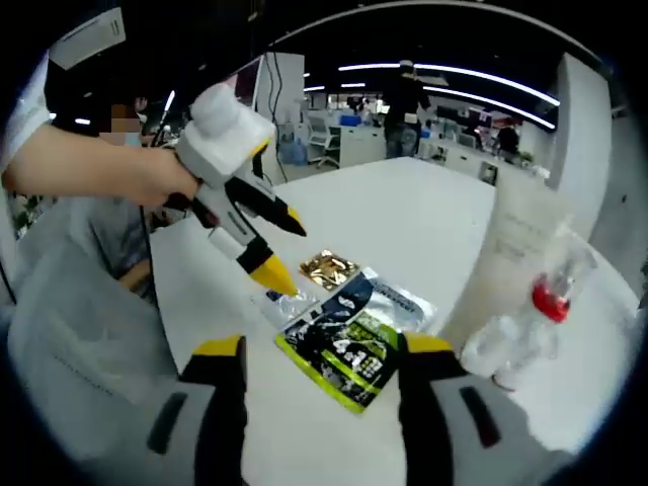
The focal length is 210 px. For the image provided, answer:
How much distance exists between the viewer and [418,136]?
196.0 centimetres

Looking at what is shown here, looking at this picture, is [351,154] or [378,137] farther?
[351,154]

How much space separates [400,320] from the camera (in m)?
0.216

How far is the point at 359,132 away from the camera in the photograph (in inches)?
100.02

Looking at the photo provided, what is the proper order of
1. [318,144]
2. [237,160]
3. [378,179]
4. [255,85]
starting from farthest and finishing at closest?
[318,144]
[378,179]
[255,85]
[237,160]

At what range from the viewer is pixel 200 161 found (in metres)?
0.145

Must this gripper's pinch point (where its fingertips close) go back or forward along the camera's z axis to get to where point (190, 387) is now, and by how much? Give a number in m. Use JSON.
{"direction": "back", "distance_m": 0.074}

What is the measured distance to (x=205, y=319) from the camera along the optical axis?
0.217m

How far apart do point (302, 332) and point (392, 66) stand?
524.8cm

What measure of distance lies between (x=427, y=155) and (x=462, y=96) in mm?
2391

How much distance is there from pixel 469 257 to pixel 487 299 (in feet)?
0.816

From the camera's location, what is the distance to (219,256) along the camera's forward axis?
0.318 metres

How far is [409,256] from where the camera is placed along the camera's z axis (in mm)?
318

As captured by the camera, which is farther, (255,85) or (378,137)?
(378,137)

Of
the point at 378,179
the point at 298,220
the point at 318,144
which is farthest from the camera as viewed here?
the point at 318,144

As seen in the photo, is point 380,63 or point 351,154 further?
point 380,63

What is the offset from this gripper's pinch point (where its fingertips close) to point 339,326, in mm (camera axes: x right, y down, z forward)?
(7, 35, 86)

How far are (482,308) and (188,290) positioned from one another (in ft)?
1.095

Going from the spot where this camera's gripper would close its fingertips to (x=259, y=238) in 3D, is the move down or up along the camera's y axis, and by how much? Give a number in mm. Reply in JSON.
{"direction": "up", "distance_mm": 58}

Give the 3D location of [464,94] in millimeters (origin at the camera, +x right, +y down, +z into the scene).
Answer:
(3441, -3565, 3322)

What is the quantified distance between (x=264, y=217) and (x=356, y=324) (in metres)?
0.161

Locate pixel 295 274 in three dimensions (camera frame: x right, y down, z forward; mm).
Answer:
(-37, 45, 287)

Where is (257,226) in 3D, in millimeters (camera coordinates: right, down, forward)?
(-124, -30, 397)

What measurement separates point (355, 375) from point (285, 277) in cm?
11.7

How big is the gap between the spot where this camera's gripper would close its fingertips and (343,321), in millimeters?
98

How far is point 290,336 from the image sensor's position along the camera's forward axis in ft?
0.672

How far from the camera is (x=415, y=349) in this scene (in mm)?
83
